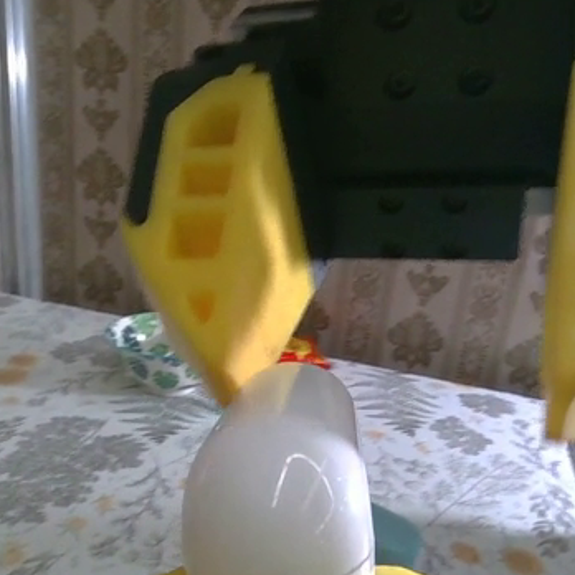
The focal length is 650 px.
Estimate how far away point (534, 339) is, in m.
0.744
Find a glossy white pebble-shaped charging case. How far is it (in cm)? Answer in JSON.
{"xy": [278, 506], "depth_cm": 6.4}
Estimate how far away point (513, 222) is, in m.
0.157
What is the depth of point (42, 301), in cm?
89.9
